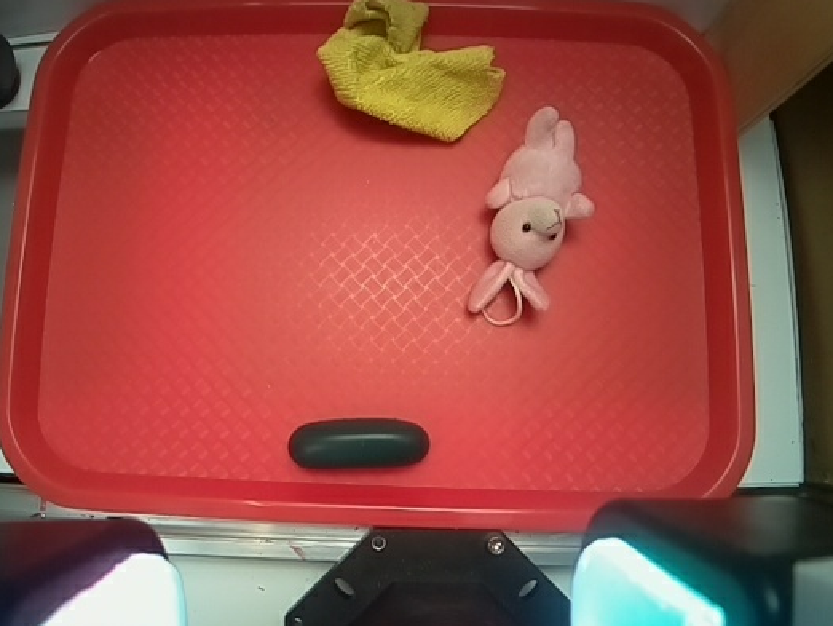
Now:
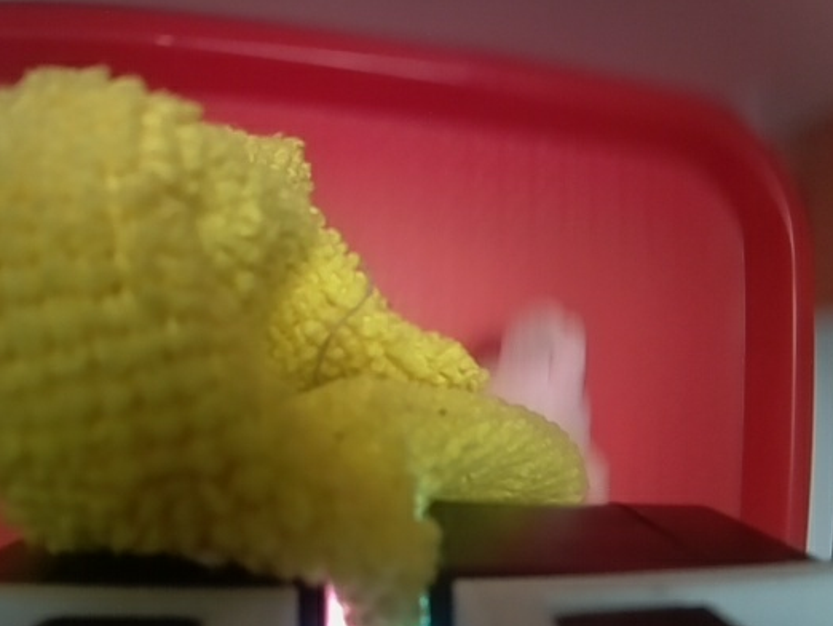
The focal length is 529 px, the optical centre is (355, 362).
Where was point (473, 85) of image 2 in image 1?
[491, 10]
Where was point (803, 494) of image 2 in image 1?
[742, 242]
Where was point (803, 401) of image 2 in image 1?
[734, 182]
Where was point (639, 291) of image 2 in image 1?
[611, 125]
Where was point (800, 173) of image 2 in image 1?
[721, 44]
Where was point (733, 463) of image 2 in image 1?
[693, 236]
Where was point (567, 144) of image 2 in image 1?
[555, 41]
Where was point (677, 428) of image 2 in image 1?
[647, 210]
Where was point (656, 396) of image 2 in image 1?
[629, 190]
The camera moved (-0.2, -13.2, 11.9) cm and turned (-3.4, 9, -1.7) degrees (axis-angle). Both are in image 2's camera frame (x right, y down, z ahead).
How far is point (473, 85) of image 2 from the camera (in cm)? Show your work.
In image 1: (491, 10)
Lens distortion: too large to triangulate
Depth by eye ≈ 18.8 cm
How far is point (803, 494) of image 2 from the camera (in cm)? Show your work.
In image 1: (742, 242)
Lens distortion: too large to triangulate
Depth by eye ≈ 19.2 cm
